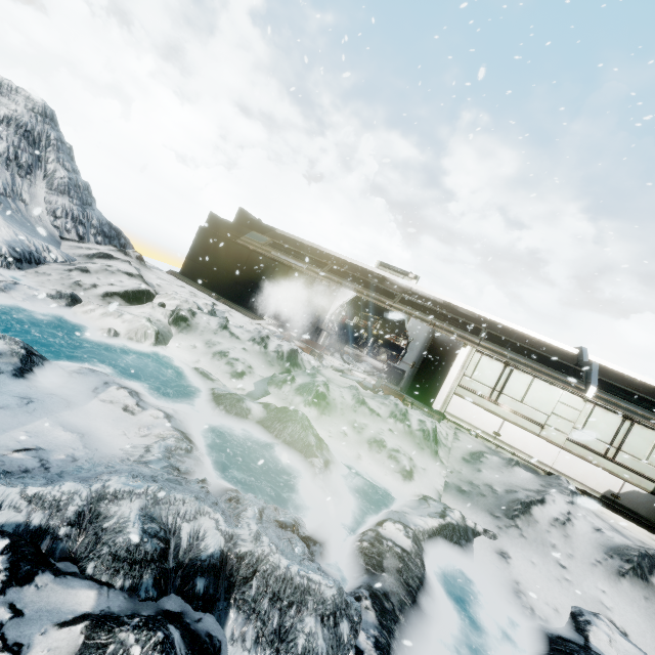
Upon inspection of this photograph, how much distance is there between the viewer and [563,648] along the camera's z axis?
449 cm

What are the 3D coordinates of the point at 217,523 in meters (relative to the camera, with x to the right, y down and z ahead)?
(-1.18, 2.11, 3.52)

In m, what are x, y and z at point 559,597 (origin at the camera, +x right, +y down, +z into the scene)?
(4.09, 4.76, 5.78)

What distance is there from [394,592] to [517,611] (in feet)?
8.49

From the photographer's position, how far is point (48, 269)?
10180 mm

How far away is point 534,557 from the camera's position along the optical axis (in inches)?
254

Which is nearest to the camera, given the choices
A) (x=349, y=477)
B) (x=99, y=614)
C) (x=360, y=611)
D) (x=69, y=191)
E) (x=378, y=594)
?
(x=99, y=614)

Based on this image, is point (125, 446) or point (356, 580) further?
point (125, 446)

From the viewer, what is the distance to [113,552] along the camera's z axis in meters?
2.80

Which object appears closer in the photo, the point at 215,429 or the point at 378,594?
the point at 378,594

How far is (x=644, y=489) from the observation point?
32.5 ft

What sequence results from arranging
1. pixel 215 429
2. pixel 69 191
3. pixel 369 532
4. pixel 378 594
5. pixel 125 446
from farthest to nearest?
1. pixel 69 191
2. pixel 215 429
3. pixel 369 532
4. pixel 125 446
5. pixel 378 594

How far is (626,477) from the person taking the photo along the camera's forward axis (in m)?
10.1

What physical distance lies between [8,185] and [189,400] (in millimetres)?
12411

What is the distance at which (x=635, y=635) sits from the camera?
554cm

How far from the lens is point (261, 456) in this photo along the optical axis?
643 centimetres

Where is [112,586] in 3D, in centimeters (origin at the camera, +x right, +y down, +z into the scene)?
(-174, 210, 265)

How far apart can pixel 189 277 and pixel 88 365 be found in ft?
36.5

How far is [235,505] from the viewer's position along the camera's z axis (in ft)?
13.5

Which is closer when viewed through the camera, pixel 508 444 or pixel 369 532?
pixel 369 532

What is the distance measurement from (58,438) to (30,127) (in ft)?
51.5

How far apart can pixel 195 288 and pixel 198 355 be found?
7611 millimetres

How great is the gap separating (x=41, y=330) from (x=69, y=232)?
8.63 meters
